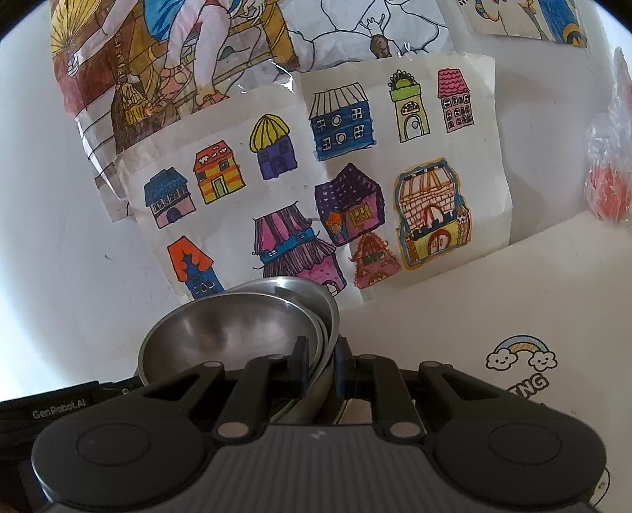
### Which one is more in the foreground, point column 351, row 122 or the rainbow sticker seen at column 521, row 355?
The rainbow sticker seen at column 521, row 355, by the look of it.

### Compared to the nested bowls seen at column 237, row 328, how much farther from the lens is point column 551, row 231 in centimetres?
7.6 centimetres behind.

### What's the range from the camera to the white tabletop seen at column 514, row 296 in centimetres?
I'd estimate 22.8 centimetres.

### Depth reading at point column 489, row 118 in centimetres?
It's 23.1 centimetres away.

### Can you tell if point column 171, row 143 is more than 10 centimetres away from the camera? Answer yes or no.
Yes.

